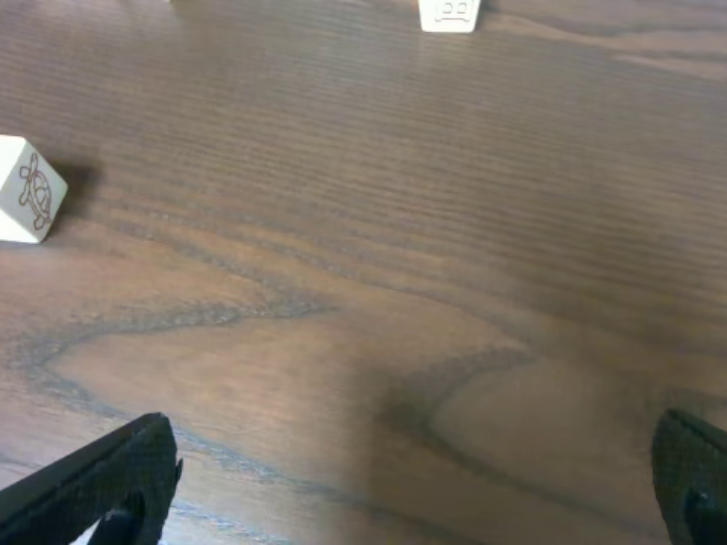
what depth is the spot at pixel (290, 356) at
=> I'd estimate 18.8 cm.
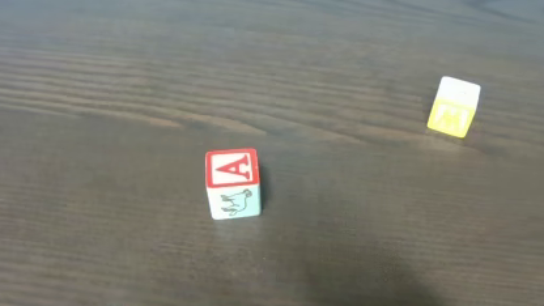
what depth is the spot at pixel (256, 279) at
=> I'd estimate 23.5 cm.
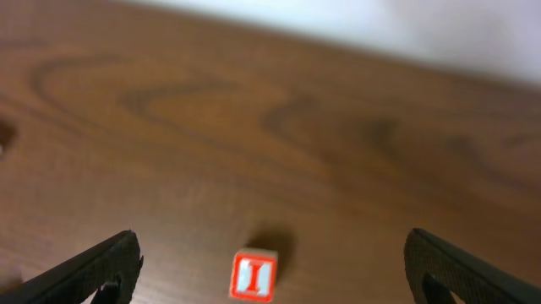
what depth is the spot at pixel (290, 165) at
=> I'd estimate 24.0 cm.
